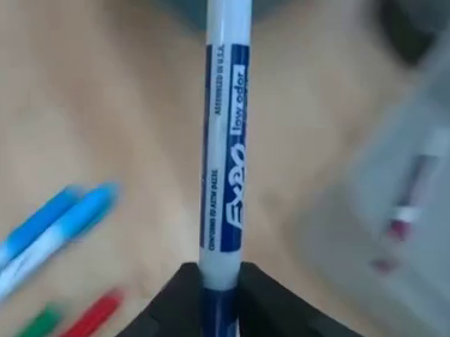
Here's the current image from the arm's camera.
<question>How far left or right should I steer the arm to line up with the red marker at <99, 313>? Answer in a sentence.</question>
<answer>Lining my fingers up with the red marker at <99, 313> takes a sideways move of 5.5 cm left.</answer>
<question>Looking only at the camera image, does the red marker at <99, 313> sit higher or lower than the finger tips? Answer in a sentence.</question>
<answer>The red marker at <99, 313> is lower in the camera image.</answer>
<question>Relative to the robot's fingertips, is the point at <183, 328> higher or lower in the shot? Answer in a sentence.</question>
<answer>The point at <183, 328> is lower in the shot.</answer>
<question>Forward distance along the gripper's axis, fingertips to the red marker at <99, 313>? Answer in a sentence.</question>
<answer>The axial distance from the jaws to the red marker at <99, 313> is 8.0 cm.</answer>
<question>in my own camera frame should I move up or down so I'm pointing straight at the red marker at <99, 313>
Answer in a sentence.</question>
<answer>To point right at the red marker at <99, 313>, the image-frame shift for the gripper is down.</answer>
